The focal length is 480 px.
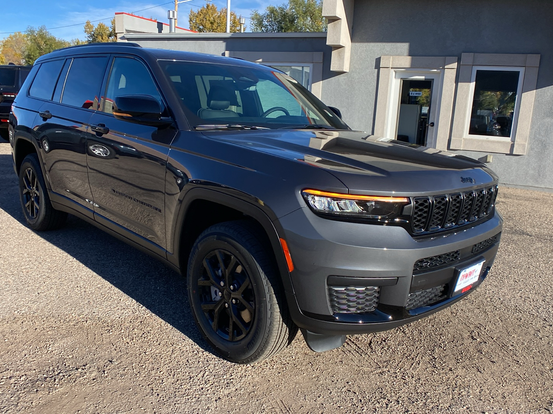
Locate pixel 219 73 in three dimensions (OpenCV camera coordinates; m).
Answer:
(-0.43, -1.00, 3.62)

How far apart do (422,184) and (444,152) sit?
103cm

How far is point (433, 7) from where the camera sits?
386 inches

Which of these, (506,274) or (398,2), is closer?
(506,274)

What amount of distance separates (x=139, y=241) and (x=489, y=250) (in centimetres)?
237

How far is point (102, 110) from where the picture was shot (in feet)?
12.6

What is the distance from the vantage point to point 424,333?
3.29m

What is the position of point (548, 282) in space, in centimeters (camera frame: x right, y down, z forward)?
(254, 70, 438)

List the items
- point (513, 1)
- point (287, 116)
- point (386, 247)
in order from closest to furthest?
1. point (386, 247)
2. point (287, 116)
3. point (513, 1)

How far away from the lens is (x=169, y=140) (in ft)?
10.2

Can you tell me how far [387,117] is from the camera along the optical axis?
34.8 feet

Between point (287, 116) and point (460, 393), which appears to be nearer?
point (460, 393)

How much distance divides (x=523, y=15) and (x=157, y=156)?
29.0 ft

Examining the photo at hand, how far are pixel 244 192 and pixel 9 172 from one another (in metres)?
7.86

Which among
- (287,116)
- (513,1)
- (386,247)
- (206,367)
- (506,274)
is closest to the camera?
(386,247)

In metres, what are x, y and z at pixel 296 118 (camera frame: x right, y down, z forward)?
(0.16, -0.68, 3.69)

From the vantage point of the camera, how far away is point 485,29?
9.46 meters

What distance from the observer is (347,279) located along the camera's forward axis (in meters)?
2.28

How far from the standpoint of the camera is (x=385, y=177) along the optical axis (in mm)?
2352

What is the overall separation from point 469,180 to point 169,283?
8.19 ft

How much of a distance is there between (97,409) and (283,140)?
1.76m

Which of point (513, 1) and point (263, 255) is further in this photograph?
point (513, 1)

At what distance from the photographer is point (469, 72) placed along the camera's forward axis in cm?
970
